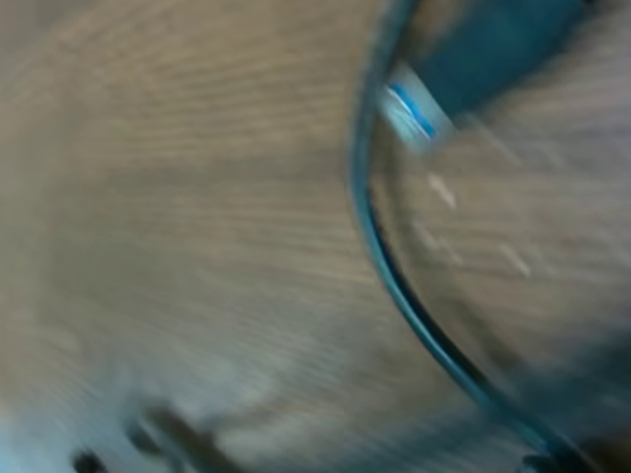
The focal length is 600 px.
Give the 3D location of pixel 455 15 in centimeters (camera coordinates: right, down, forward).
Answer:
(2.5, -4.1, 11.7)

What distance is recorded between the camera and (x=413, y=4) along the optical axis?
124 millimetres

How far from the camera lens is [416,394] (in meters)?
0.138

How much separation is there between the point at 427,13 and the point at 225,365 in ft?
0.419

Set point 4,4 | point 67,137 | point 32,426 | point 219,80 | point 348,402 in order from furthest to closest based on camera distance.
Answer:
point 32,426, point 4,4, point 67,137, point 219,80, point 348,402

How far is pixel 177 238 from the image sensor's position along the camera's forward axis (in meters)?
0.211

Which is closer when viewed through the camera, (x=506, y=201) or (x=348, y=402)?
(x=506, y=201)

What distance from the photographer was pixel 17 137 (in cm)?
34.4

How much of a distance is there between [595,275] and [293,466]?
4.31 inches

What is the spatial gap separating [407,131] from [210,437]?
14.0 centimetres

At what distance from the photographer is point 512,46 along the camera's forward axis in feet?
0.350

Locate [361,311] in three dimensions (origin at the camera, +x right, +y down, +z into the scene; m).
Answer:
(0.010, 0.018, 0.147)

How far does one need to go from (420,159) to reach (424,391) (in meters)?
0.051

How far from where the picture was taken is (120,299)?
26.0cm

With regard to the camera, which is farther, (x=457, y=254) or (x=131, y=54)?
(x=131, y=54)

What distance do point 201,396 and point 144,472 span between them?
3.32 inches

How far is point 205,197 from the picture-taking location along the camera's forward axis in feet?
0.631

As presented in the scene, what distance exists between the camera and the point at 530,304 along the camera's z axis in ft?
0.377

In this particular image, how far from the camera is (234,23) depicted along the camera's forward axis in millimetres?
167

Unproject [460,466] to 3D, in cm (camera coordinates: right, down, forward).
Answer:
(3.1, 5.0, 13.2)

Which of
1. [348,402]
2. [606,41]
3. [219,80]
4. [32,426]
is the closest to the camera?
[606,41]

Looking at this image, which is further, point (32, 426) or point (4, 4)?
point (32, 426)

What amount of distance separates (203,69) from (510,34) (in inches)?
4.02
